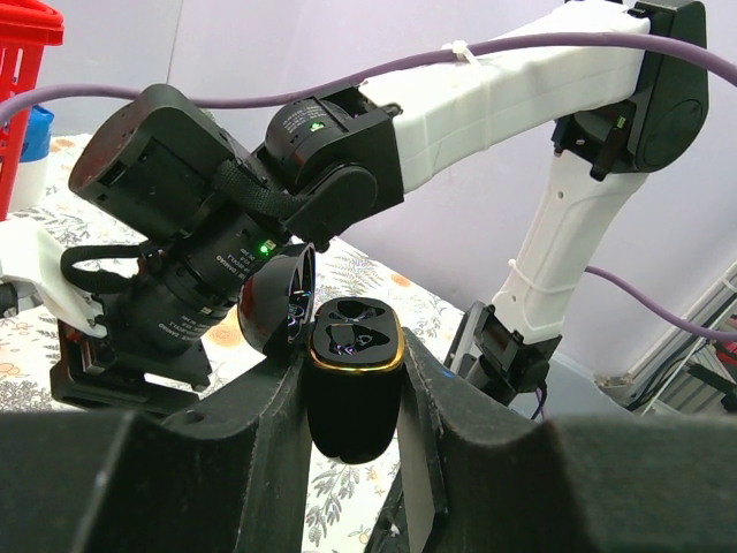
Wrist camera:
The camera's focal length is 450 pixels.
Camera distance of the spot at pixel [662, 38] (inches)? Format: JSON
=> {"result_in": 10.6}
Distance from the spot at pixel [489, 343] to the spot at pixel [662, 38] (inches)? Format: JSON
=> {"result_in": 13.0}
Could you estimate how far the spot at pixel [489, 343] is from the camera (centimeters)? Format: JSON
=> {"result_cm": 51.5}
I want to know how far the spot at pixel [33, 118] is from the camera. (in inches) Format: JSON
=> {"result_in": 19.7}
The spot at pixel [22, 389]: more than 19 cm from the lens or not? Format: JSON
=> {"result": true}
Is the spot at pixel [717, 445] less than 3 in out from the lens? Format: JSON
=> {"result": true}
